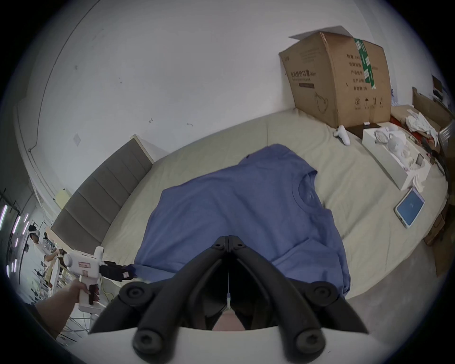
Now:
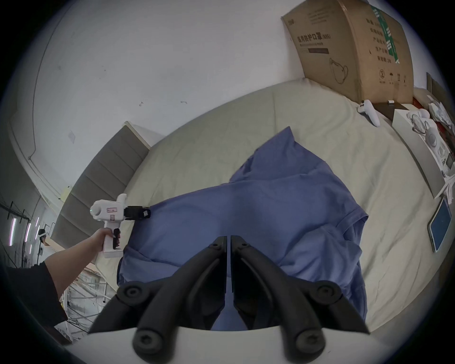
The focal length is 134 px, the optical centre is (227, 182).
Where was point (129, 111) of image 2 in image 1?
[139, 125]
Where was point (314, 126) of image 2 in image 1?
[296, 148]
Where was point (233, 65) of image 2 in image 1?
[235, 95]
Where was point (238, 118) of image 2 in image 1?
[238, 142]
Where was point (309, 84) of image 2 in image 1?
[298, 113]
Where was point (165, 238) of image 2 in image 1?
[178, 230]
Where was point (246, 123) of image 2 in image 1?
[244, 146]
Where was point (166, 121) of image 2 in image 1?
[172, 139]
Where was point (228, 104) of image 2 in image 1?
[228, 129]
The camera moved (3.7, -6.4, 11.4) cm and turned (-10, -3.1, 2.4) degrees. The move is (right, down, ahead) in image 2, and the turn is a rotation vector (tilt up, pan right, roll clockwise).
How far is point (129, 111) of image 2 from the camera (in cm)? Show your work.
Match in image 1: (139, 125)
Lens distortion: too large to triangulate
Estimated depth: about 90.3 cm
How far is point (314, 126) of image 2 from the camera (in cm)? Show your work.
Match in image 1: (296, 148)
Lens distortion: too large to triangulate
Estimated depth: about 33.4 cm
